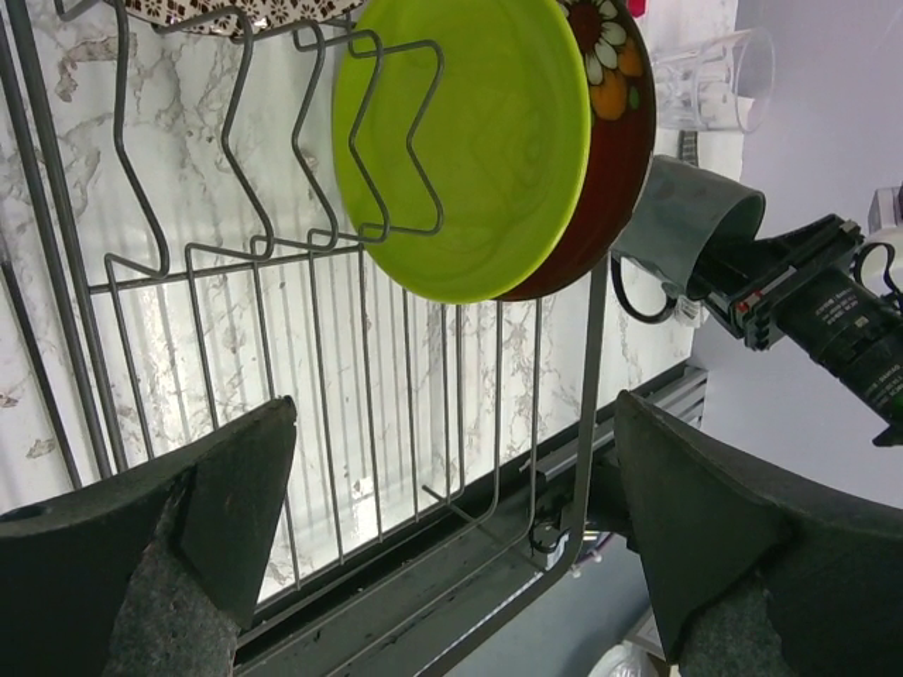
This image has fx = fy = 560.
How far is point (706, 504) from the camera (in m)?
0.09
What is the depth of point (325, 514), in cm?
35.3
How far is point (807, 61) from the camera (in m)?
0.62
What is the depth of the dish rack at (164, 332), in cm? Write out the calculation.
Real span ≈ 26.8 cm
Edge pixels: (58, 316), (600, 350)
Span in pixels = √((600 - 58)² + (350 - 316)²) = 543 px
Depth = focal length × real span / span in pixels = 560 × 26.8 / 543 = 27.6 cm
